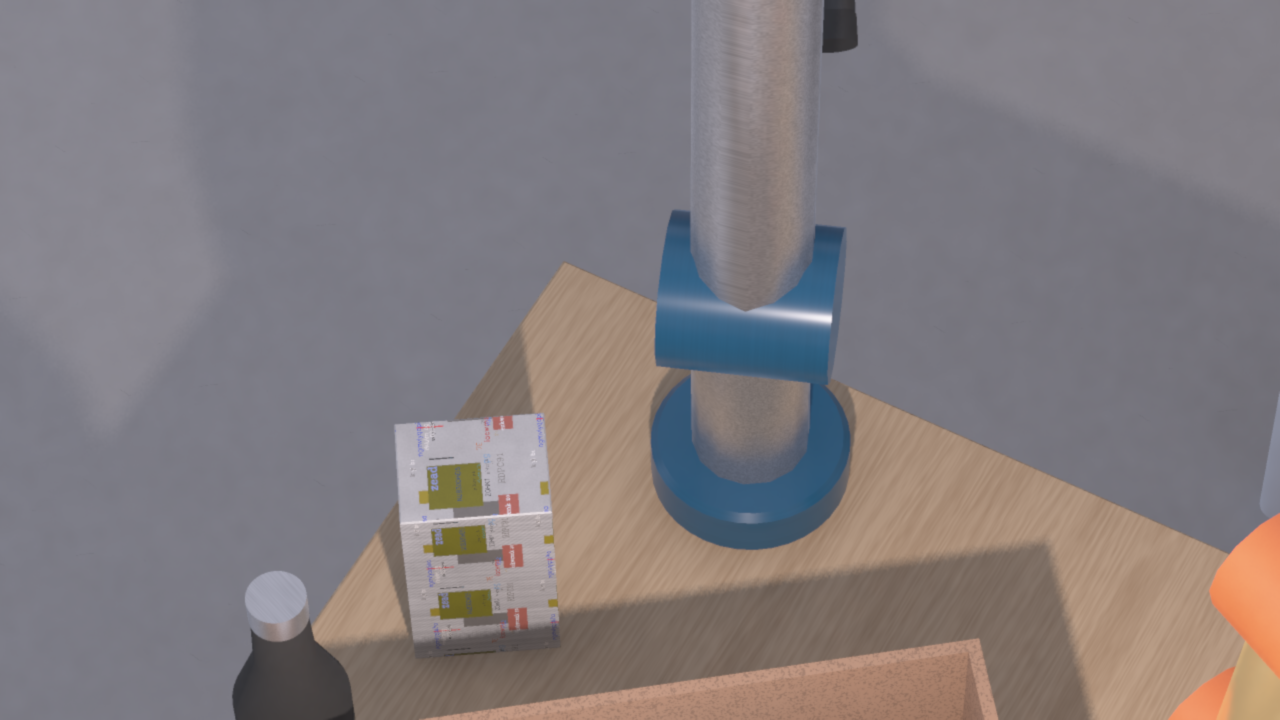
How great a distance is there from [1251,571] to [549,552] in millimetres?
433

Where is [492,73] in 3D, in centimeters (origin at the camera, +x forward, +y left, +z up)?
(345.1, 11.6, 22.6)

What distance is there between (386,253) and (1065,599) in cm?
107.5

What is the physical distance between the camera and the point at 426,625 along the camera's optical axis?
234.6 centimetres

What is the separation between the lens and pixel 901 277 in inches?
131.11

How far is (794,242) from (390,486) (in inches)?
41.01

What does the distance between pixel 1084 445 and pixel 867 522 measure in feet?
2.775

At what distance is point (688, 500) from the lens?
94.12 inches

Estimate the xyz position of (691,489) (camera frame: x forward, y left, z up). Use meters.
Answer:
(2.392, -0.028, -0.071)

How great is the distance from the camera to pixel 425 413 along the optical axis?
10.716 feet

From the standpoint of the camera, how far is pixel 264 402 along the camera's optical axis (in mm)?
3275

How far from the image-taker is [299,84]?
11.312 ft

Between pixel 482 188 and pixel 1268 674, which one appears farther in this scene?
pixel 482 188

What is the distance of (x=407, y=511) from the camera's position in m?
2.266

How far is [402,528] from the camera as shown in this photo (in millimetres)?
2266

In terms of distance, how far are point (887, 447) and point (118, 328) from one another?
40.24 inches

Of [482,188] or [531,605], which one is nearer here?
[531,605]

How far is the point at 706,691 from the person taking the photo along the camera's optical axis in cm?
216.4

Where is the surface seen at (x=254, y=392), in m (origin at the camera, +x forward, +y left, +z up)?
(3.280, 0.289, -0.024)

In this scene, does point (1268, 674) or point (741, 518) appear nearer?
point (1268, 674)

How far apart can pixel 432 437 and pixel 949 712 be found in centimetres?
30.8

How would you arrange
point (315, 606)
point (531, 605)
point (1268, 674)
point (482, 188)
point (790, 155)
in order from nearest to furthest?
point (1268, 674) → point (790, 155) → point (531, 605) → point (315, 606) → point (482, 188)

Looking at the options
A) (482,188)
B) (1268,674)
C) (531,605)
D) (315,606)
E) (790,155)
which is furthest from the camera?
(482,188)
